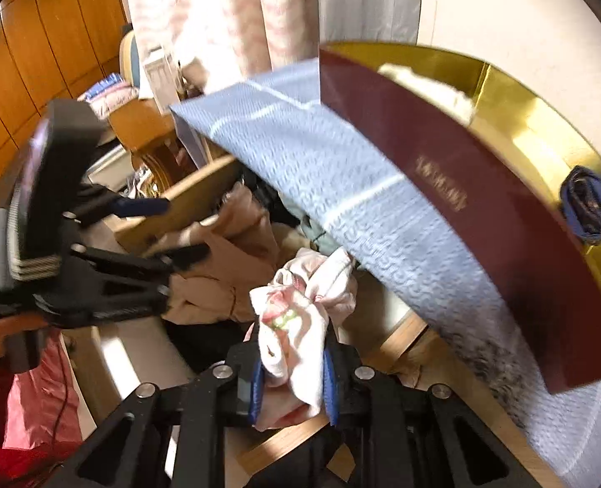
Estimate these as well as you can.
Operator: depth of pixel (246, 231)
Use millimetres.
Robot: about 219 mm
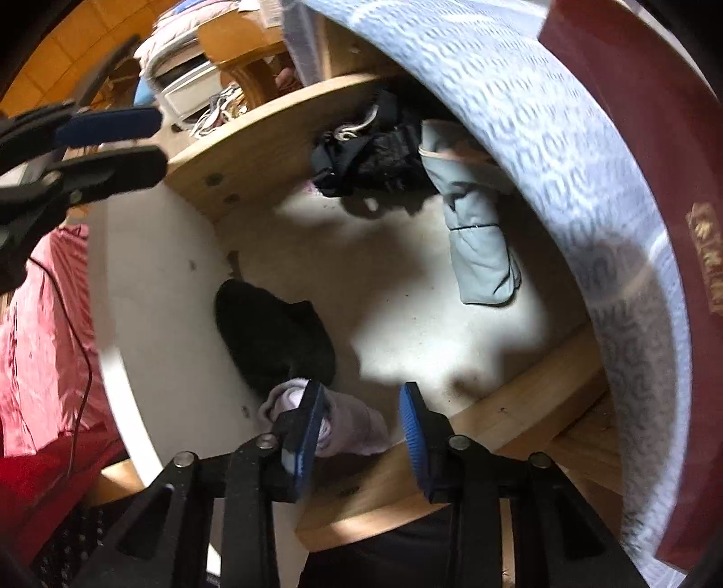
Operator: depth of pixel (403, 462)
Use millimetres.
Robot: about 159 mm
